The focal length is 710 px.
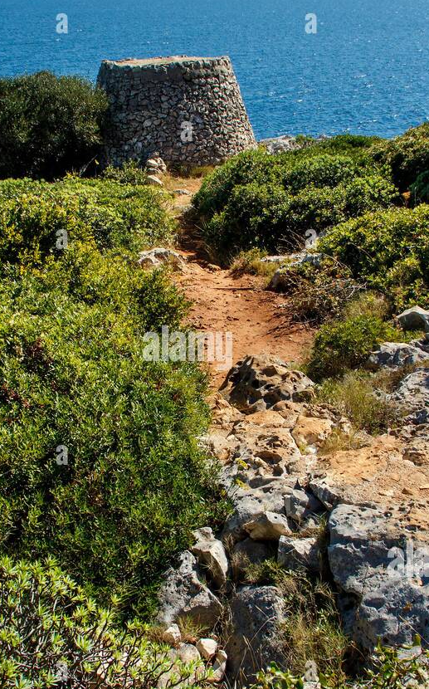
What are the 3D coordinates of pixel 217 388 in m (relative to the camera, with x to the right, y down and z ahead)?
(0.04, 0.60, 9.48)

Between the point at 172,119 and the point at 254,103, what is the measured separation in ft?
147

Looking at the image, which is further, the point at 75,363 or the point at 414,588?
the point at 75,363

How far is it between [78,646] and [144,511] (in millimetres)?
1938

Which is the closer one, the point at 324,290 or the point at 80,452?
the point at 80,452

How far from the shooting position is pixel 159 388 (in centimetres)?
705

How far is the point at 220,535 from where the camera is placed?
6078mm

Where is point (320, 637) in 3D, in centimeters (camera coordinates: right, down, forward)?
(75, 206, 489)

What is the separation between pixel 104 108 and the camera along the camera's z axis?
24239 mm

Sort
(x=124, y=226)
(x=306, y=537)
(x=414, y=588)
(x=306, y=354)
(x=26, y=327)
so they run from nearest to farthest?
(x=414, y=588) → (x=306, y=537) → (x=26, y=327) → (x=306, y=354) → (x=124, y=226)

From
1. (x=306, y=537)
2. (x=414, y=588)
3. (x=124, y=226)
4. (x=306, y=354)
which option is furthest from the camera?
(x=124, y=226)

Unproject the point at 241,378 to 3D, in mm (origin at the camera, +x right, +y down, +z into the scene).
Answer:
(343, 441, 9221)

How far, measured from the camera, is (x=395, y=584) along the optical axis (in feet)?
16.1

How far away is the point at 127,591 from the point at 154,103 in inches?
858

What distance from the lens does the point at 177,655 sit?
16.0 ft

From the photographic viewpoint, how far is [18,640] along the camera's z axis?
3397mm

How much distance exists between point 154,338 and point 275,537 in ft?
12.8

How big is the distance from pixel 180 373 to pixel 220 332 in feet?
12.5

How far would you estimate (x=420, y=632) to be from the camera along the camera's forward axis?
4.59 meters

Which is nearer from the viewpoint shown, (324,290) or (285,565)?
(285,565)

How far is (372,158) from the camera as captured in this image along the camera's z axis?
17.5 meters

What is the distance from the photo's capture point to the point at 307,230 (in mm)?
14805

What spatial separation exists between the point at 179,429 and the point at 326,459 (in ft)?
4.75
